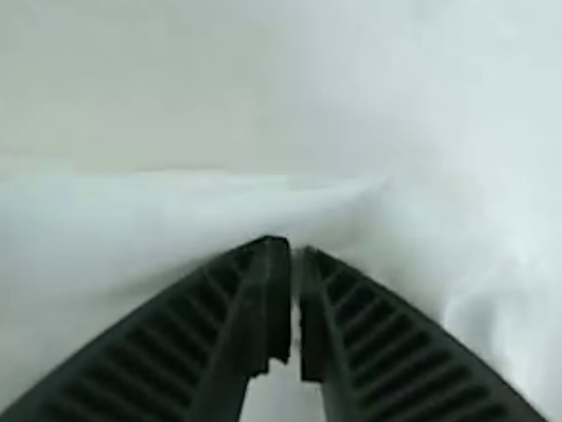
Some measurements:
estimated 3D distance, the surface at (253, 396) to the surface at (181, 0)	2.4 inches
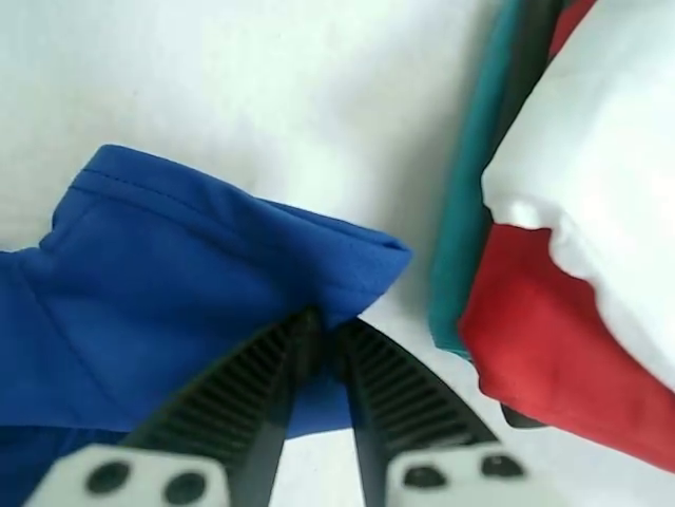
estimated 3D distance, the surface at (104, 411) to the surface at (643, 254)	6.0 inches
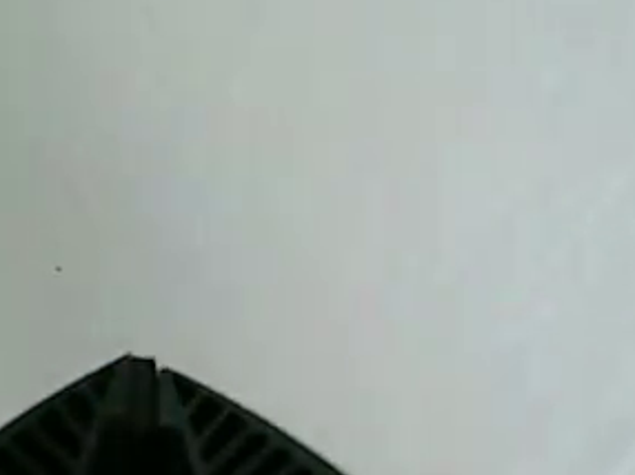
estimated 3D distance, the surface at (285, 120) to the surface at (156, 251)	1.5 inches
